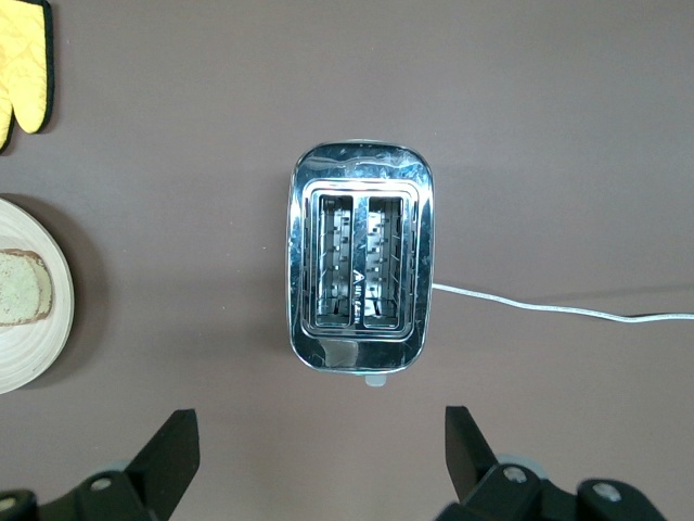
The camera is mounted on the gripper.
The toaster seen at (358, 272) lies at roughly 17.5 inches from the camera.
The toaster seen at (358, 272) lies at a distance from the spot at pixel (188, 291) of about 12.5 inches.
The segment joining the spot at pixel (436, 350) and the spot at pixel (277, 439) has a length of 11.2 inches.
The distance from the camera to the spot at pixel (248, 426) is 25.8 inches.
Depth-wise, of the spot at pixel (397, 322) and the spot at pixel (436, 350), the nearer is the spot at pixel (397, 322).
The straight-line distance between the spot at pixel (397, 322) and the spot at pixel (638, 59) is 20.3 inches.
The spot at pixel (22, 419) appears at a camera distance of 26.0 inches.
